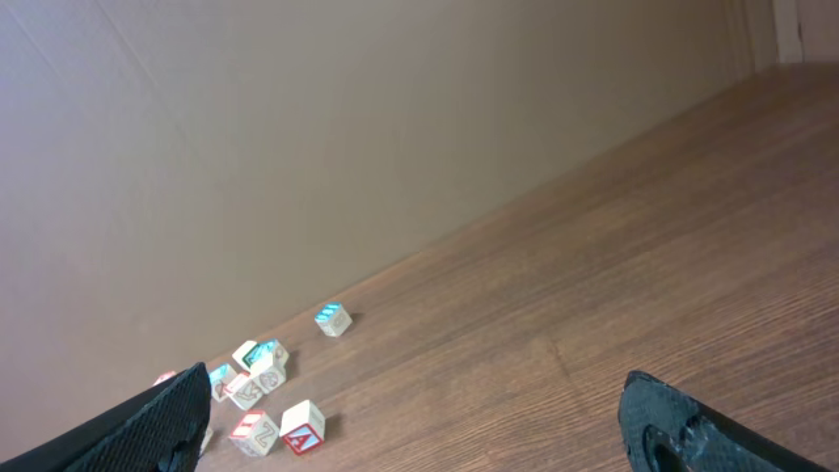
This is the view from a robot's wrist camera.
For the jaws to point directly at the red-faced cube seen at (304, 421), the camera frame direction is down.
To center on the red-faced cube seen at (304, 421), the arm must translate left.
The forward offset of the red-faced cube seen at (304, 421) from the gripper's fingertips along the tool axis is 7.9 inches.
